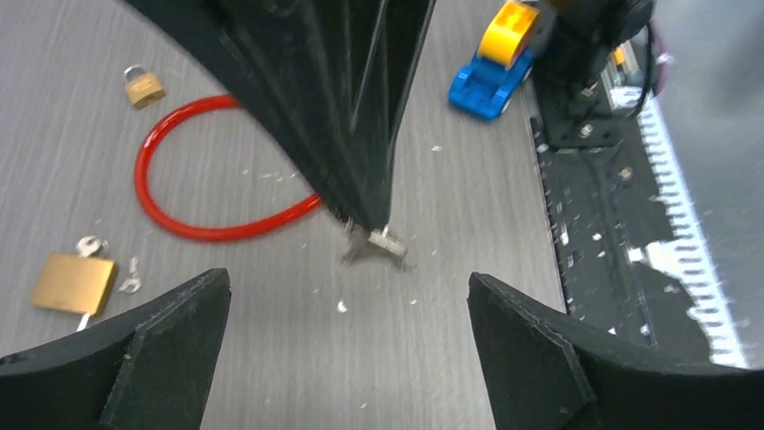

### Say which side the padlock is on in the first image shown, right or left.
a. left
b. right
a

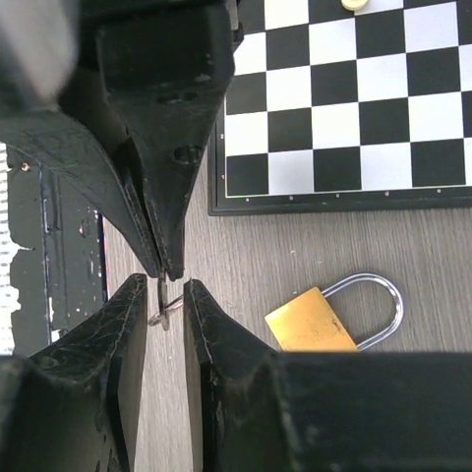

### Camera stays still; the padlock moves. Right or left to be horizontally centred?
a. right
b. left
b

